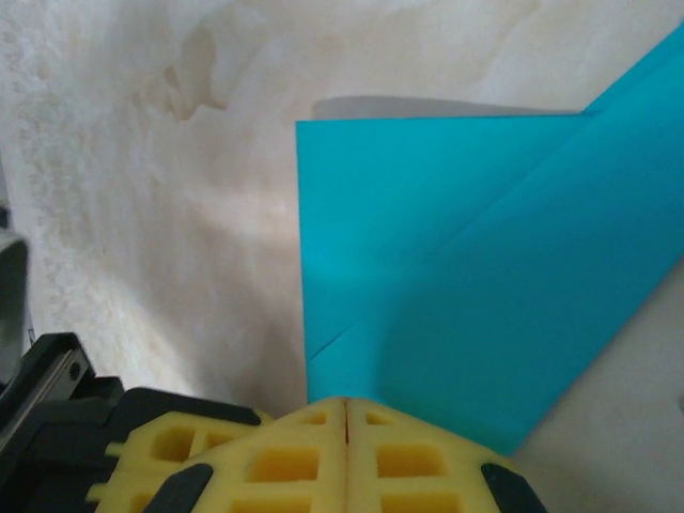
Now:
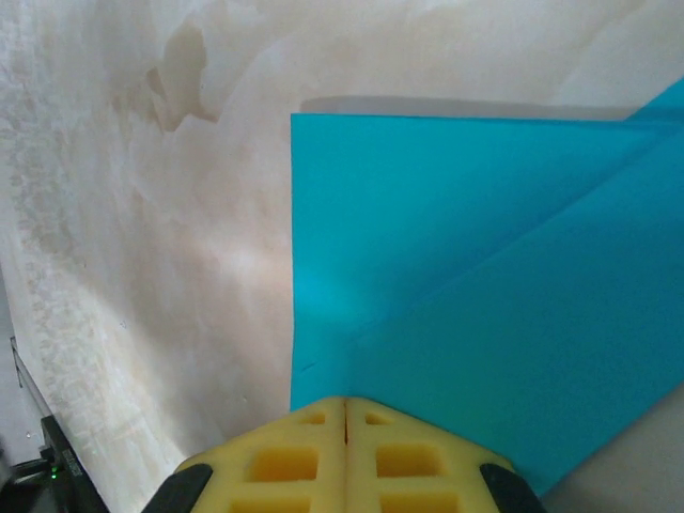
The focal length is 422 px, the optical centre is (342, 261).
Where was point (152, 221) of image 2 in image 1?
[168, 203]
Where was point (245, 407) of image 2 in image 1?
[251, 363]
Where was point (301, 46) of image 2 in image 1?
[296, 43]
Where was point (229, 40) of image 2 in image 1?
[236, 39]
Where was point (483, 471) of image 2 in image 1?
on the gripper
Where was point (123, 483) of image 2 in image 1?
hidden
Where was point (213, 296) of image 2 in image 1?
[222, 265]
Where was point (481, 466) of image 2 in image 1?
on the gripper
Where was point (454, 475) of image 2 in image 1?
on the gripper
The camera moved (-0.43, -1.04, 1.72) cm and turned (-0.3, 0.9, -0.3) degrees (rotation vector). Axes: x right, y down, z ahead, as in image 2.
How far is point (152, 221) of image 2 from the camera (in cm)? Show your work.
Same point in image 1: (168, 203)
Lens distortion: small
Without the rotation = (168, 203) rotated by (0.3, -0.9, 0.3) degrees = (160, 199)
Shift in y = 199 − 221 = -22 px
Pixels from centre = 199 − 261 = -62 px
Depth = (focal length × move down − pixels from centre × move ahead) ÷ shift = (422 × (-1.04) − (-62) × 1.72) ÷ (-22) = (-438.88 − (-106.64)) ÷ (-22) = -332.24 ÷ (-22) = 15.1 cm
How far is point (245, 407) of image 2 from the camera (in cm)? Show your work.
Same point in image 1: (251, 363)
Lens distortion: small
Without the rotation = (251, 363) rotated by (0.3, -0.9, 0.3) degrees = (244, 361)
Shift in y = 361 − 407 = -46 px
Pixels from centre = 361 − 261 = 100 px
Depth = (focal length × move down − pixels from centre × move ahead) ÷ shift = (422 × (-1.04) − 100 × 1.72) ÷ (-46) = (-438.88 − 172) ÷ (-46) = -610.88 ÷ (-46) = 13.3 cm
